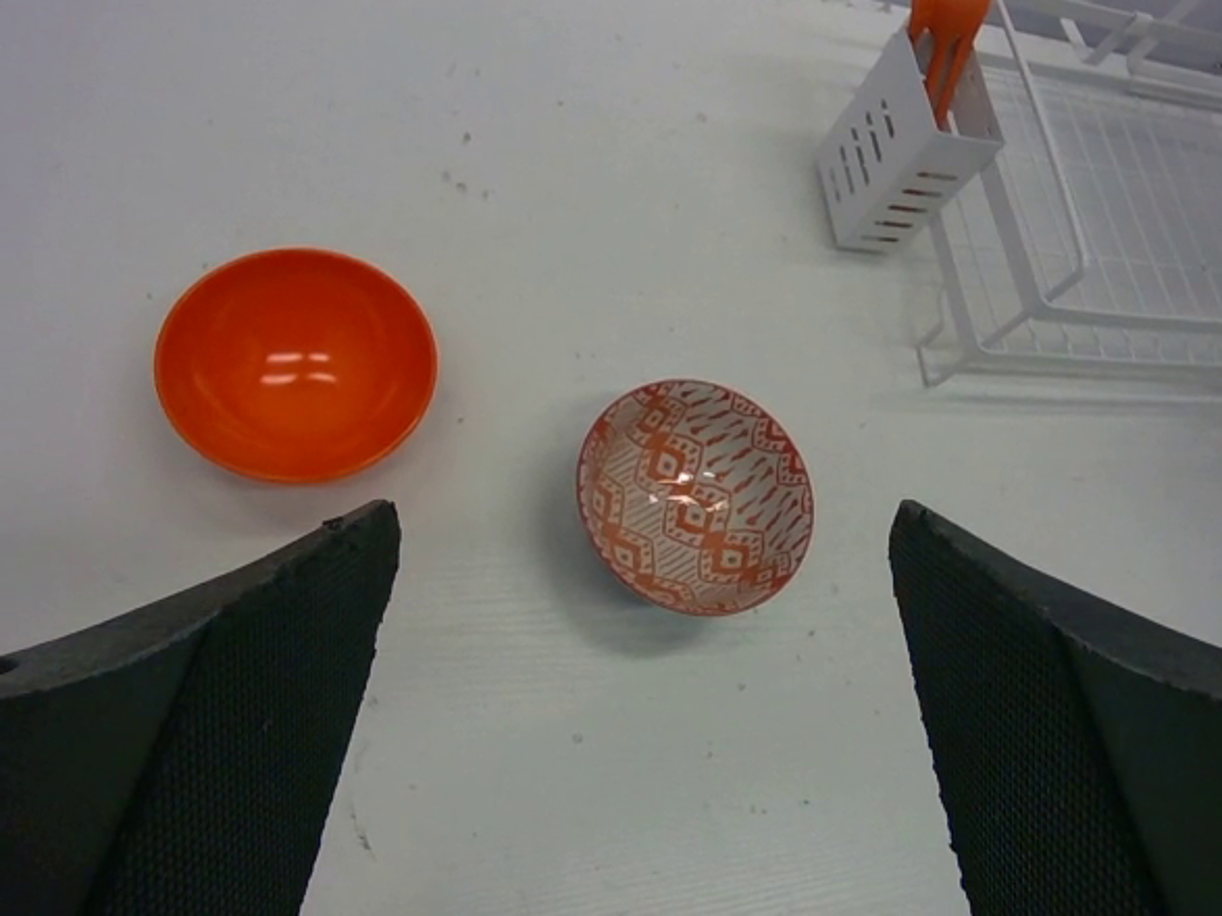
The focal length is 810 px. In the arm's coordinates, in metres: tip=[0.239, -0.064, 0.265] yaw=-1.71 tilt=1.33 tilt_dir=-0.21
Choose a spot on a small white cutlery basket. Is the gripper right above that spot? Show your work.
Small white cutlery basket: pixel (906, 146)
Going straight down, the gripper lands at: (488, 724)
Error right in the image ≈ 0.196 m
Error up in the image ≈ 0.312 m
Image right, in the arm's axes = (cos(yaw), sin(yaw)) = (cos(-1.71), sin(-1.71)) = (-0.139, -0.990)
Image up, in the arm's axes = (-sin(yaw), cos(yaw)) = (0.990, -0.139)
Move = error right × image right + error up × image up = 0.196 × (-0.139, -0.990) + 0.312 × (0.990, -0.139) = (0.282, -0.237) m
Target = tip + move = (0.239, -0.064) + (0.282, -0.237) = (0.521, -0.301) m
Distance to move = √(0.282² + (-0.237)²) = 0.368 m
Lined up (within 0.02 m)? 0.368 ≥ 0.02, so no
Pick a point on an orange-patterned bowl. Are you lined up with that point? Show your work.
Orange-patterned bowl: pixel (696, 496)
Going straight down, the gripper lands at: (488, 724)
Error right in the image ≈ 0.095 m
Error up in the image ≈ 0.116 m
Image right, in the arm's axes = (cos(yaw), sin(yaw)) = (cos(-1.71), sin(-1.71)) = (-0.139, -0.990)
Image up, in the arm's axes = (-sin(yaw), cos(yaw)) = (0.990, -0.139)
Move = error right × image right + error up × image up = 0.095 × (-0.139, -0.990) + 0.116 × (0.990, -0.139) = (0.102, -0.110) m
Target = tip + move = (0.239, -0.064) + (0.102, -0.110) = (0.341, -0.174) m
Distance to move = √(0.102² + (-0.110)²) = 0.150 m
Lined up (within 0.02 m)? 0.150 ≥ 0.02, so no
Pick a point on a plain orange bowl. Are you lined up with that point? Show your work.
Plain orange bowl: pixel (296, 365)
Going straight down, the gripper lands at: (488, 724)
Error right in the image ≈ -0.107 m
Error up in the image ≈ 0.150 m
Image right, in the arm's axes = (cos(yaw), sin(yaw)) = (cos(-1.71), sin(-1.71)) = (-0.139, -0.990)
Image up, in the arm's axes = (-sin(yaw), cos(yaw)) = (0.990, -0.139)
Move = error right × image right + error up × image up = -0.107 × (-0.139, -0.990) + 0.150 × (0.990, -0.139) = (0.163, 0.085) m
Target = tip + move = (0.239, -0.064) + (0.163, 0.085) = (0.402, 0.021) m
Distance to move = √(0.163² + 0.085²) = 0.184 m
Lined up (within 0.02 m)? 0.184 ≥ 0.02, so no
